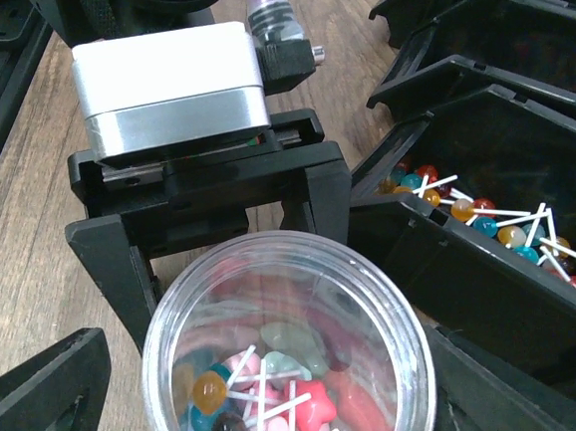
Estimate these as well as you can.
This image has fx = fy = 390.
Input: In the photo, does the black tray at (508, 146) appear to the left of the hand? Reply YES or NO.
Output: NO
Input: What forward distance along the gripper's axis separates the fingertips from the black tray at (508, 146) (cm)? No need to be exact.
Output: 16
